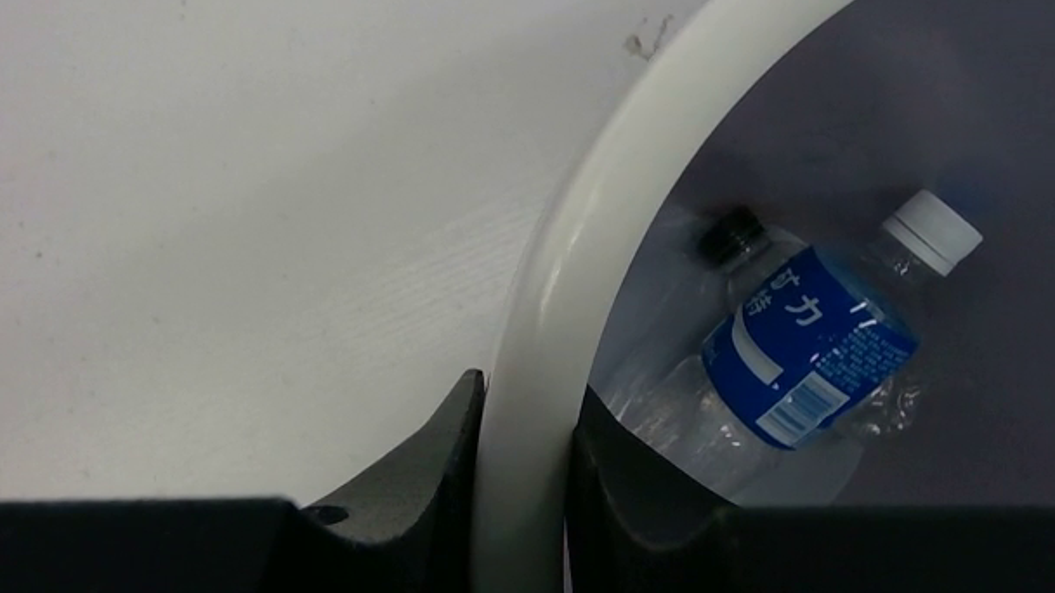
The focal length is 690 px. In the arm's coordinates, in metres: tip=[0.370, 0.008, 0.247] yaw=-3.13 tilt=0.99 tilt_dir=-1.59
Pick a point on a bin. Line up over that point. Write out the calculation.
Bin: pixel (648, 139)
Spot straight below the gripper: (524, 370)
Offset right in the image ≈ 0.017 m
Offset up in the image ≈ 0.036 m
Image right, in the arm's axes = (cos(yaw), sin(yaw)) = (cos(-3.13), sin(-3.13)) = (-1.000, -0.012)
Image up, in the arm's axes = (-sin(yaw), cos(yaw)) = (0.012, -1.000)
Move = offset right * image right + offset up * image up = 0.017 * (-1.000, -0.012) + 0.036 * (0.012, -1.000) = (-0.017, -0.036) m
New position = tip + move = (0.370, 0.008) + (-0.017, -0.036) = (0.353, -0.028) m
Length of the move = sqrt((-0.017)^2 + (-0.036)^2) = 0.040 m
Lined up to begin with (within 0.02 m)? 0.040 >= 0.02, so no
